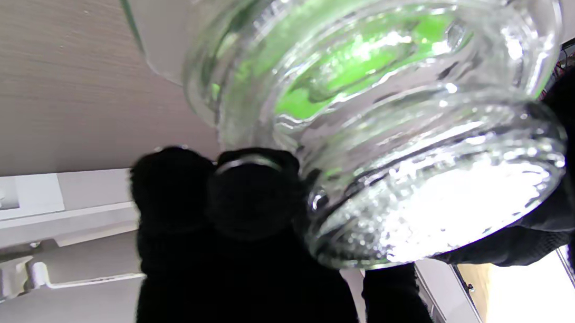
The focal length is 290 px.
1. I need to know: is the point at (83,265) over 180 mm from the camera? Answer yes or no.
yes
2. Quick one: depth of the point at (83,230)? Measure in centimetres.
40.6 cm
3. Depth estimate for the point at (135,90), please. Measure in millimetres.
299 mm
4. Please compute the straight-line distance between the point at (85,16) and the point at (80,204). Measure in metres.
0.307 m
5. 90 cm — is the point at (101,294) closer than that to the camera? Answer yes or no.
yes
